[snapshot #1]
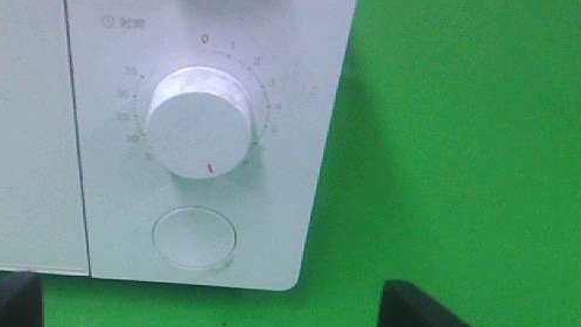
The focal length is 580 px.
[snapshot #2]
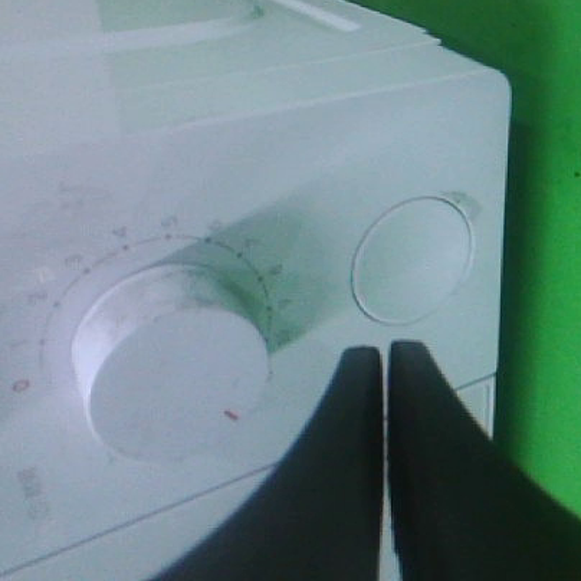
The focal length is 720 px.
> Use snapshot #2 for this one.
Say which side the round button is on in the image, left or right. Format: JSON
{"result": "right"}
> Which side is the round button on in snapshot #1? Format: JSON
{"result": "left"}
